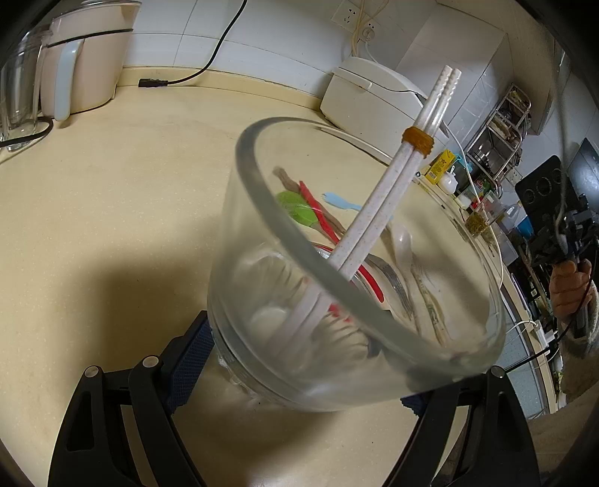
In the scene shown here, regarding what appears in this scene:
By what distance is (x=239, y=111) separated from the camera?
0.350m

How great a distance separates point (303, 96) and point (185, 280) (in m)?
0.606

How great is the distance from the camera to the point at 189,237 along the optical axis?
15.2 cm

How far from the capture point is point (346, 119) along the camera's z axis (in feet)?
1.524

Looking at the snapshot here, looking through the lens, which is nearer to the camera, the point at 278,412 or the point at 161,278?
the point at 278,412

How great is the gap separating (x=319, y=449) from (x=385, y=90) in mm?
548

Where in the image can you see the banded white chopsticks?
[378, 209]

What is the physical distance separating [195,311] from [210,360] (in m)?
0.030

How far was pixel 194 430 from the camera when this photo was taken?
8.0 cm

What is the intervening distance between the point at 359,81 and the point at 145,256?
52.7 cm

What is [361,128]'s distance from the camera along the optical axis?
0.445m

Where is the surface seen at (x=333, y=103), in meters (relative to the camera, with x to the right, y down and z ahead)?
(0.100, -0.378, 0.484)

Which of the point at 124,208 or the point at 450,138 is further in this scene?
the point at 450,138

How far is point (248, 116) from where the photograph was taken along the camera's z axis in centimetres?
34.5

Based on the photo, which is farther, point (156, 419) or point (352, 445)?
point (352, 445)

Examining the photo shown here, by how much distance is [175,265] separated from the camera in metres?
0.134

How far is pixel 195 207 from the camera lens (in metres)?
0.171

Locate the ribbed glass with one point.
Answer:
(299,368)

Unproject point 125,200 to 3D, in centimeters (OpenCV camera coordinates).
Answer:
(-13.3, -4.2, 14.4)
